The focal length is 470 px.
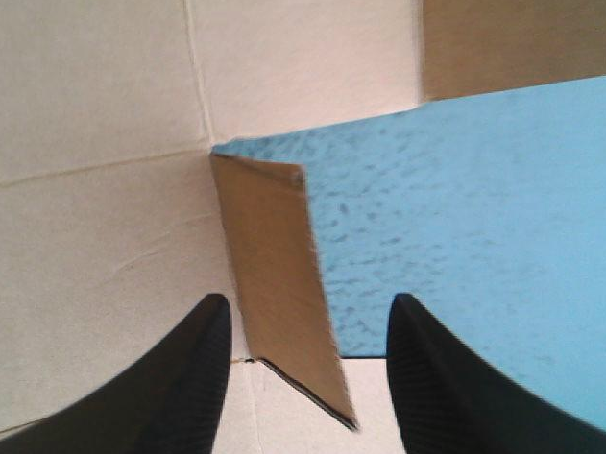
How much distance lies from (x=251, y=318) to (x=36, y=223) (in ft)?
0.321

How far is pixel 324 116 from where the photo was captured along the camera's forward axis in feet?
0.732

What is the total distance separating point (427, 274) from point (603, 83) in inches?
5.87

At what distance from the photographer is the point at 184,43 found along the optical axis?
197 millimetres

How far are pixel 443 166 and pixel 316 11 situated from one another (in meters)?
0.101

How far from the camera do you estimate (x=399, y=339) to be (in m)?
0.109

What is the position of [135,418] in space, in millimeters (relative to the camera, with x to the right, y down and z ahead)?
(-24, 27, 69)

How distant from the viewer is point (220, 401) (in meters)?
0.112

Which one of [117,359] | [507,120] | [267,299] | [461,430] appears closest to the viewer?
[461,430]

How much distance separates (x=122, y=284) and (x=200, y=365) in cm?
13.1

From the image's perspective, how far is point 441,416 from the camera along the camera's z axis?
83 mm

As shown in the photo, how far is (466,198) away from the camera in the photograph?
256 mm

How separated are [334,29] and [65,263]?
15.7 cm

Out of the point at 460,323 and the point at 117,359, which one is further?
the point at 460,323

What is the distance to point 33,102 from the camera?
18.4 centimetres

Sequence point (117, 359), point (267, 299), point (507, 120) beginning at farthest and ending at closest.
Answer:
1. point (507, 120)
2. point (117, 359)
3. point (267, 299)

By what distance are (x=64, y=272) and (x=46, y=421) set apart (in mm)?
147

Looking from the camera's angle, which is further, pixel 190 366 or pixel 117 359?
pixel 117 359

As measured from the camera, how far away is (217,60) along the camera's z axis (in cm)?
20.2

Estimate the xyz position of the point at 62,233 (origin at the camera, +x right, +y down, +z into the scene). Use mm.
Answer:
(-99, 3, 197)

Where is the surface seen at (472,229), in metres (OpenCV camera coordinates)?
(0.093, 0.001, 0.262)

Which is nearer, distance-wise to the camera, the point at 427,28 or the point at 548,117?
the point at 427,28

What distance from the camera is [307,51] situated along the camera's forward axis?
21.4 centimetres
